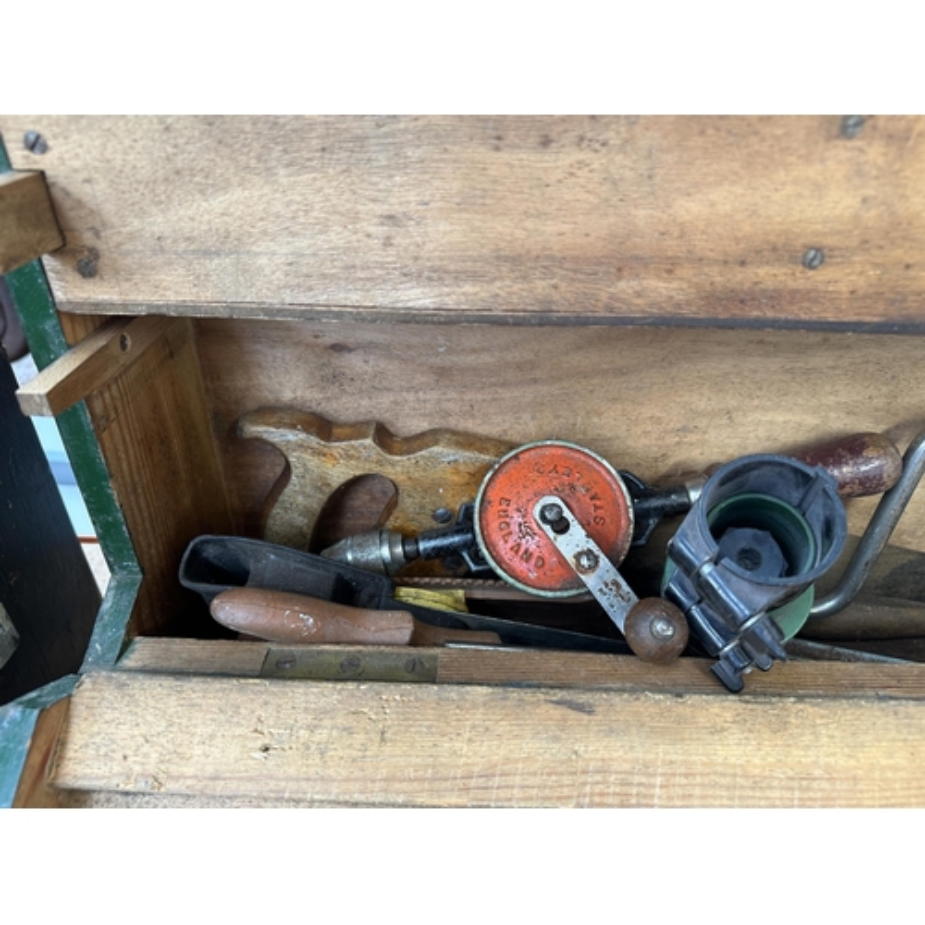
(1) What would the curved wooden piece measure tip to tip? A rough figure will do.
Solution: 19 cm
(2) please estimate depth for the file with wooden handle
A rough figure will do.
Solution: 68 cm
